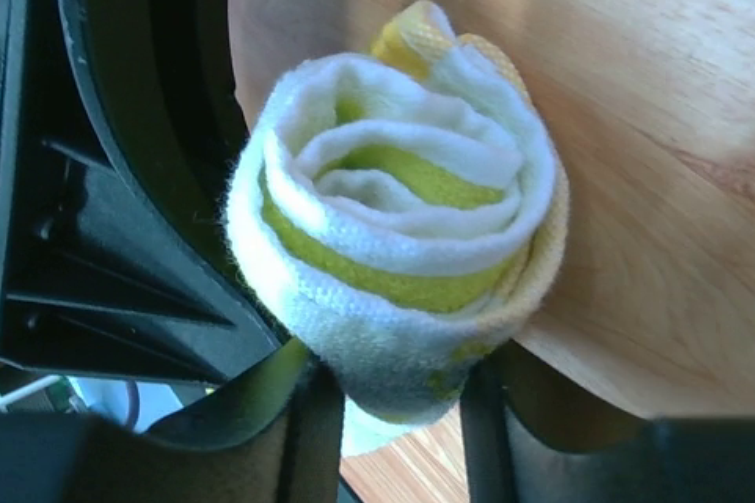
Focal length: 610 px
Input: What's the depth to the small towel?
Output: about 9.7 cm
Input: Is the small towel small enough across to fit a 4 cm opening? Answer yes or no.
Output: no
